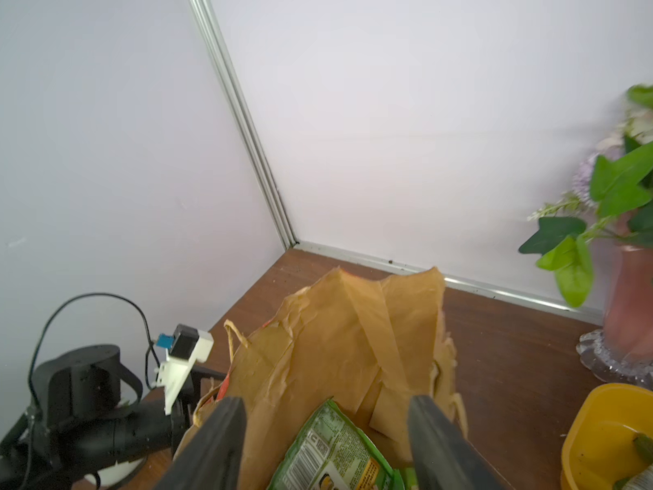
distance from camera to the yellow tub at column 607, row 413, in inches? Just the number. 13.9
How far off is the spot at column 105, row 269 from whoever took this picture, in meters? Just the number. 0.531
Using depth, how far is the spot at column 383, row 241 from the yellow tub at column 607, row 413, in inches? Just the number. 16.7
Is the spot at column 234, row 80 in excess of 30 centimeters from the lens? Yes.
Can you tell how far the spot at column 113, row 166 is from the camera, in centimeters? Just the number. 51.5
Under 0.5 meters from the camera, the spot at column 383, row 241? No.
